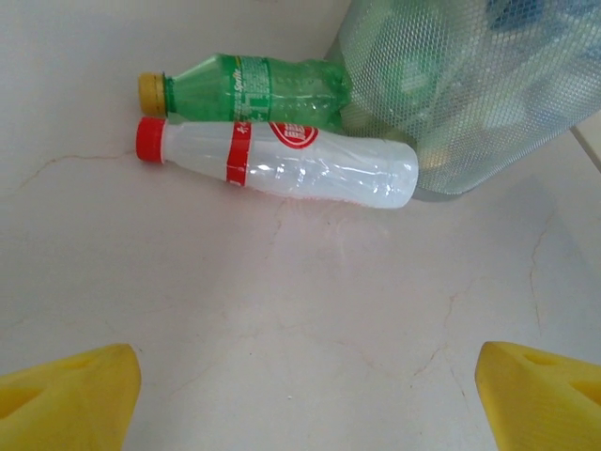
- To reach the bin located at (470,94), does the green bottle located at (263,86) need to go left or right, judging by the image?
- Right
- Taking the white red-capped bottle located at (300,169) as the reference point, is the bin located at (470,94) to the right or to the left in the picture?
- Right
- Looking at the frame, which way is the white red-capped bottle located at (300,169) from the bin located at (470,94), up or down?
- Down
